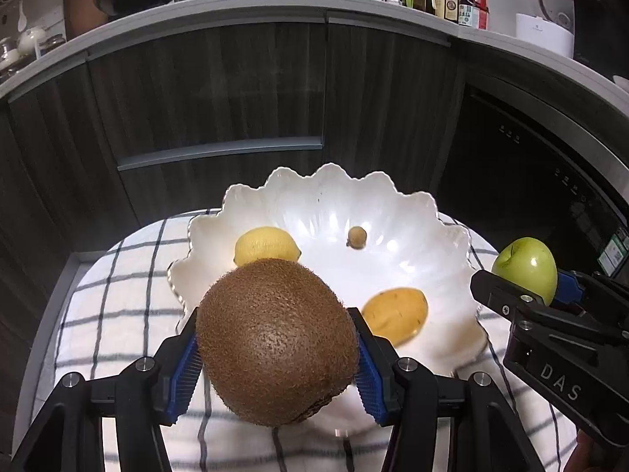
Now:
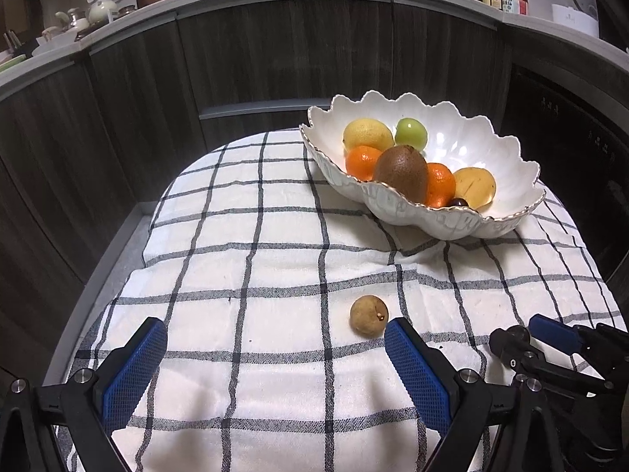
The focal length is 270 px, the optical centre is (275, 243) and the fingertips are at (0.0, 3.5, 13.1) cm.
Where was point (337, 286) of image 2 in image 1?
[215, 466]
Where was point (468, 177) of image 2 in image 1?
[386, 311]
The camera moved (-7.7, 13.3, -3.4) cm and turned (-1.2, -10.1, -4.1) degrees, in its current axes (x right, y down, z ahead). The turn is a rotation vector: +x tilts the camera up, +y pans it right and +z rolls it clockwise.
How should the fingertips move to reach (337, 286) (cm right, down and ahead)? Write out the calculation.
In image 1: (215, 466)
Lens distortion: too large to triangulate
Depth ≈ 19.8 cm
Right of the camera ≈ 4.7 cm
Down from the camera ≈ 3.2 cm
Offset = (right, down, depth) - fingertips = (4.7, 3.2, 19.8) - (0.0, 3.5, 13.1) = (4.7, -0.3, 6.7) cm
Between the fingers? no
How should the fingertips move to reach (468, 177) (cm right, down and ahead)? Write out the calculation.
In image 1: (386, 311)
Lens distortion: too large to triangulate
Depth ≈ 22.2 cm
Right of the camera ≈ 20.1 cm
Down from the camera ≈ -6.8 cm
Offset = (right, down, depth) - fingertips = (20.1, -6.8, 22.2) - (0.0, 3.5, 13.1) = (20.1, -10.3, 9.1) cm
Between the fingers? no
